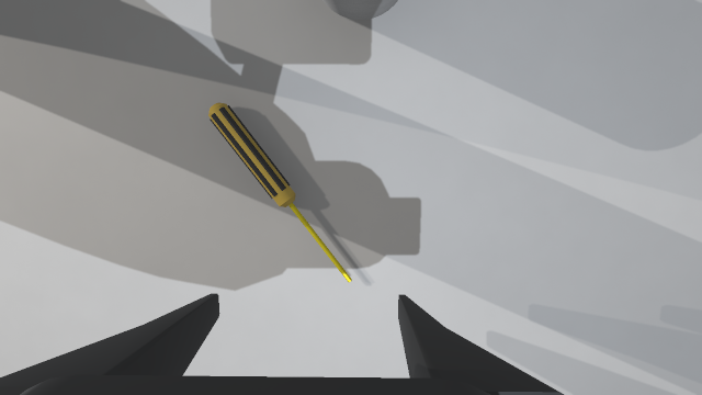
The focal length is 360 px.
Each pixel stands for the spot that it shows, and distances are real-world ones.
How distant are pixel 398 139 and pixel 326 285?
0.115 meters

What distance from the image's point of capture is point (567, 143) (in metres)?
0.238

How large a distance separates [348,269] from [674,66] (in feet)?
0.820

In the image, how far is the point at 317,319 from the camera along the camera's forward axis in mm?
262

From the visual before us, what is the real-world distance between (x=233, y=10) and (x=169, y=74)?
59mm

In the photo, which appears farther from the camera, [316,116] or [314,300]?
[314,300]

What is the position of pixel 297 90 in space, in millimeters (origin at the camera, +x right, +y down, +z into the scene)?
(-35, -70, 235)

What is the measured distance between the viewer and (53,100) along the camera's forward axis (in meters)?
0.239

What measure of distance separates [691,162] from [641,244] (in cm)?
6.2

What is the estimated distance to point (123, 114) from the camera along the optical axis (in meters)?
0.240

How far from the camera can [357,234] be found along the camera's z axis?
0.251 metres

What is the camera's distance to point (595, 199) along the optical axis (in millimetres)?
243

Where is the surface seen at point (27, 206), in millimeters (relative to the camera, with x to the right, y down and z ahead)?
(-228, 7, 252)

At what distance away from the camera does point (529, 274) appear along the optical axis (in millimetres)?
253

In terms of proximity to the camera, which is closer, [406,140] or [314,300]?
[406,140]

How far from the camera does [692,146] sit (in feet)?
0.776
